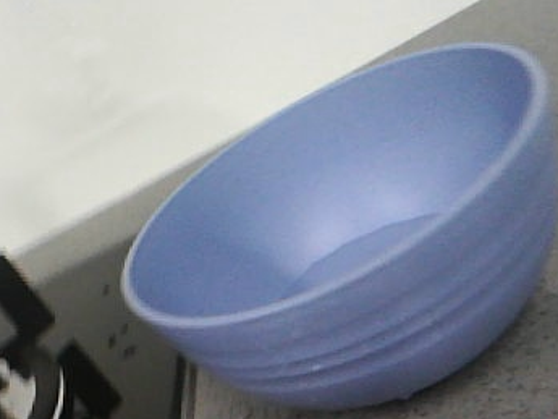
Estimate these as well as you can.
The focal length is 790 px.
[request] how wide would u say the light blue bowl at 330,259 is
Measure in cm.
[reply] 12.0
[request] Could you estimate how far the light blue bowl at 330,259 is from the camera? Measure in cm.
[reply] 33.3
